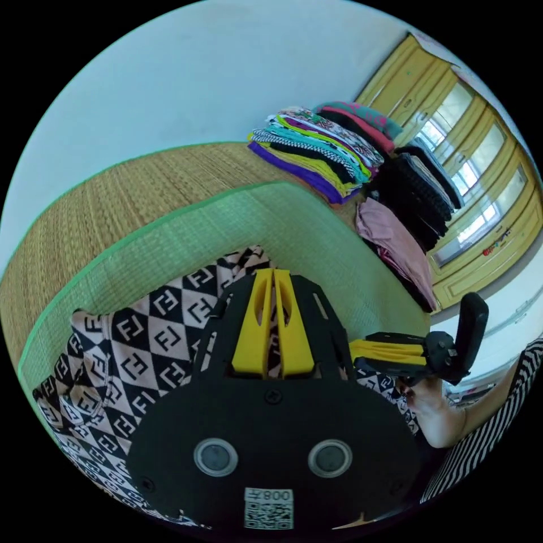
[request] So how far away from us is the point at column 248, row 366 in this picture?
(A) 0.029 m
(B) 0.062 m
[reply] (B) 0.062 m
[request] Please report the distance between the lens and the point at column 257, row 196.
(A) 0.218 m
(B) 0.360 m
[reply] (B) 0.360 m
[request] So how far away from us is the point at column 400, row 322 in this picture?
(A) 0.654 m
(B) 1.196 m
(C) 0.196 m
(D) 0.358 m
[reply] (D) 0.358 m
[request] How far is the point at column 360, row 197 from where the picture was taken?
(A) 1.970 m
(B) 3.463 m
(C) 1.121 m
(D) 0.638 m
[reply] (D) 0.638 m
[request] Report the depth value at the point at column 245, row 300.
(A) 0.094 m
(B) 0.020 m
(C) 0.043 m
(D) 0.206 m
[reply] (A) 0.094 m
